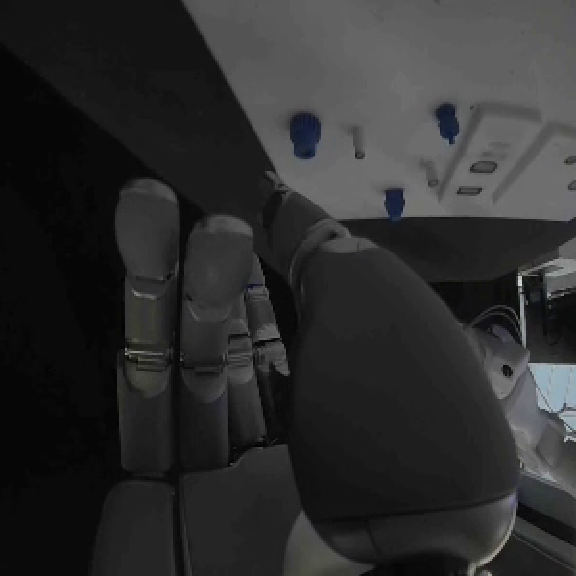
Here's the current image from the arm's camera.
> Report the depth difference of the point at (394, 129) with respect to the point at (498, 41). Answer in a sentence.
From the camera, the point at (394, 129) is more distant than the point at (498, 41) by 8.2cm.
> What is the depth value of the point at (490, 95)? Answer in a sentence.
The z-distance from the camera to the point at (490, 95) is 11.4cm.
> From the point at (106, 87), how far is the point at (394, 129)? Answer in a sentence.
distance from the point at (106, 87) to the point at (394, 129) is roughly 20.5cm
> Of the point at (373, 77) and the point at (277, 129), is the latter farther from the camera?
yes
